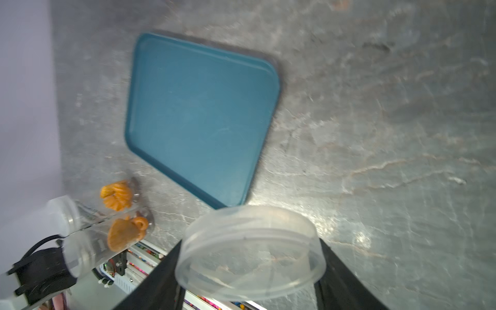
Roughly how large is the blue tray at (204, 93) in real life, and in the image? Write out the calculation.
Actual span ≈ 22.7 cm
Edges: (179, 184), (212, 48)
Span in the image = √((212 - 179)² + (184 - 48)²) = 140 px
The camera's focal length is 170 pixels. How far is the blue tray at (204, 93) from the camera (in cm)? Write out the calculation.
Depth = focal length × actual span / span in the image = 170 × 22.7 / 140 = 27.6 cm
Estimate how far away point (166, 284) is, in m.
0.072
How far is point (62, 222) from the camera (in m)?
0.293
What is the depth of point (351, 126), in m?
0.200
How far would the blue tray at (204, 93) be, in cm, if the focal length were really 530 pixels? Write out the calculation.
Depth = focal length × actual span / span in the image = 530 × 22.7 / 140 = 85.9 cm
